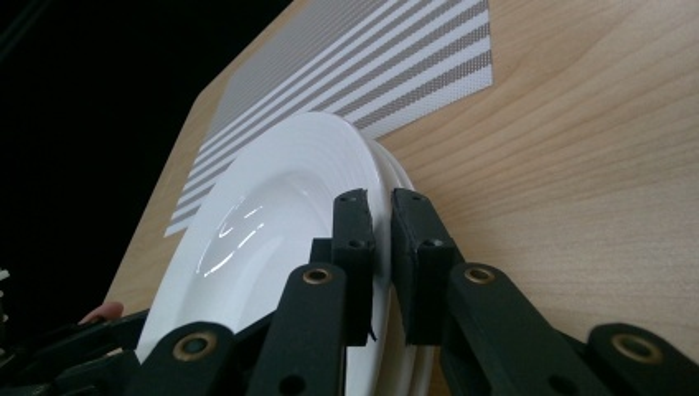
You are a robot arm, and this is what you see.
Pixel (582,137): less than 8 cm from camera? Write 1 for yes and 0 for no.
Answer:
0
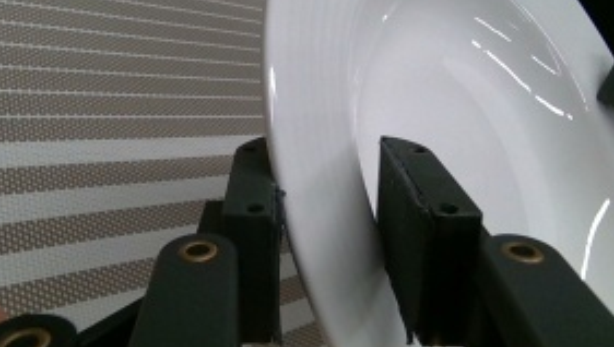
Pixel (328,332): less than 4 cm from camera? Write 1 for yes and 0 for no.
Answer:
0
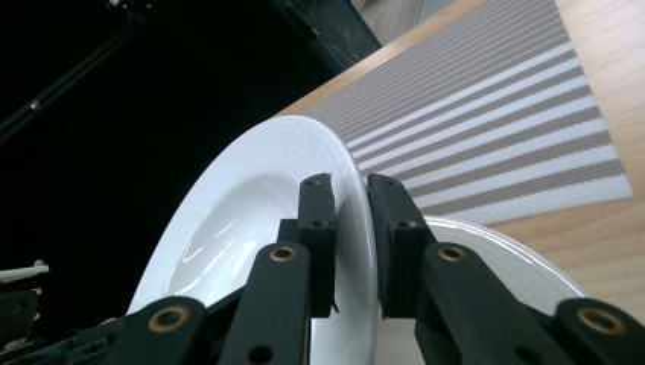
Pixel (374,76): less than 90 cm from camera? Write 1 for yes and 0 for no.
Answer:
1
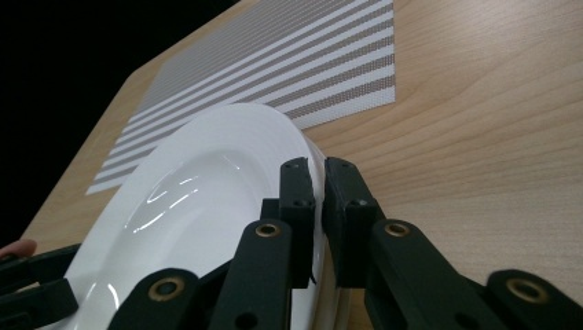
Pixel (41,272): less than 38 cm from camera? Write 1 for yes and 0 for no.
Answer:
1
